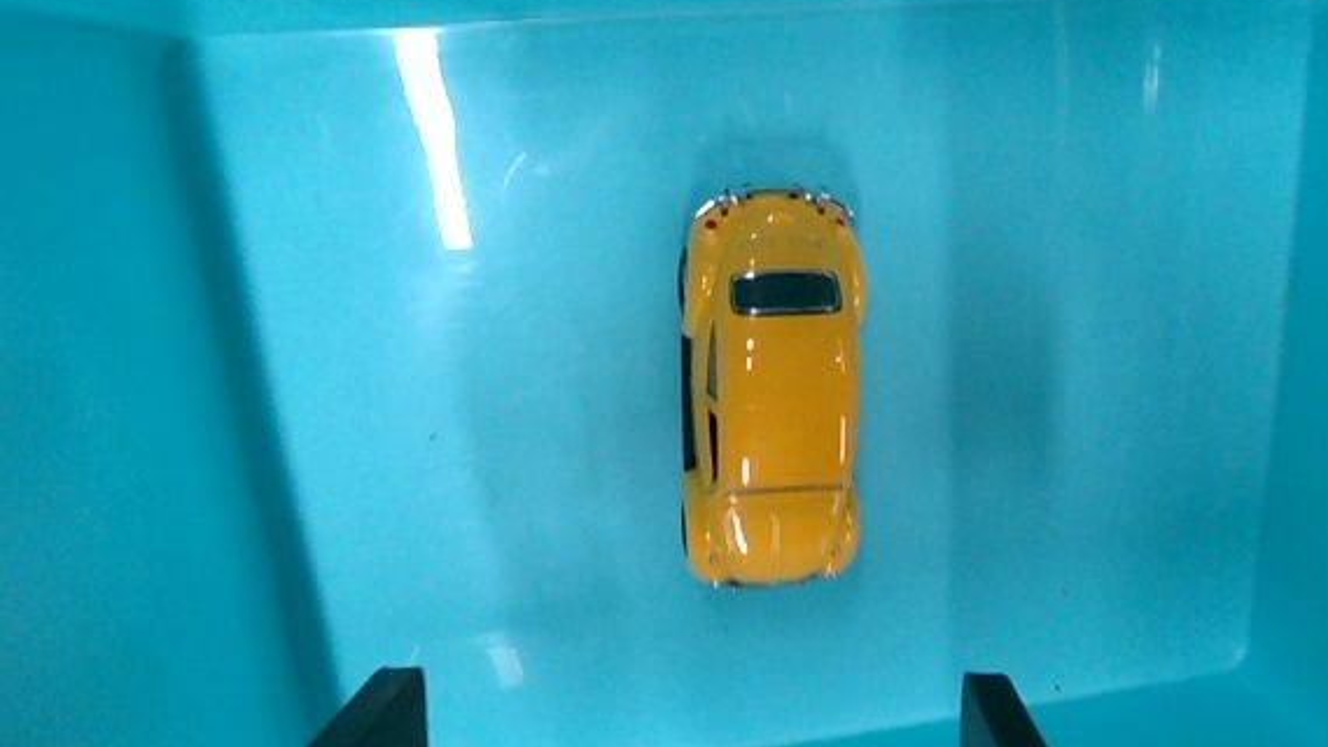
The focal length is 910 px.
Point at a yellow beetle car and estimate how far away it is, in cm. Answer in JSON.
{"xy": [771, 262], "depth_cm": 20.1}
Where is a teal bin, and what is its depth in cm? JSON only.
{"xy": [365, 145], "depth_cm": 21.5}
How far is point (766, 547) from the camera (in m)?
0.214
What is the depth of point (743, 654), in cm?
27.0
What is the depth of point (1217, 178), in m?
0.248
